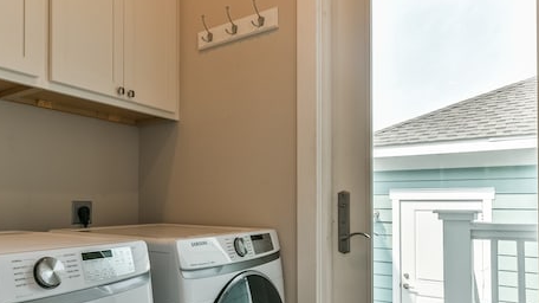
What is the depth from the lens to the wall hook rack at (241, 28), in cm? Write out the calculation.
Edges: (196, 41), (278, 17)
Actual size across the view ~ 38.5 cm
Apparent size = sqrt((278 - 196)**2 + (41 - 17)**2) = 85 px
Focal length ~ 400 px
Distance = focal length * actual size / apparent size = 400 * 38.5 / 85 = 181.2 cm
